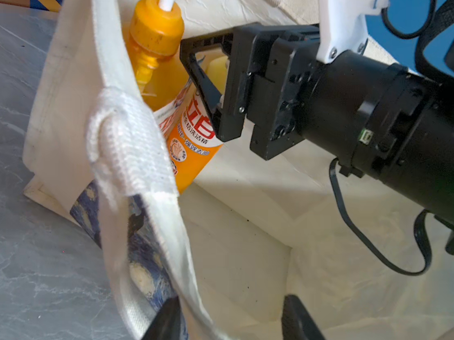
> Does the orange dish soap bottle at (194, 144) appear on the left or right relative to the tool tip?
left
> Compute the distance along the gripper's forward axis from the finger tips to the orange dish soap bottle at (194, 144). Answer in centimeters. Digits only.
16.5
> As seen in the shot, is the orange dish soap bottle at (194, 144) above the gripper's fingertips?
yes
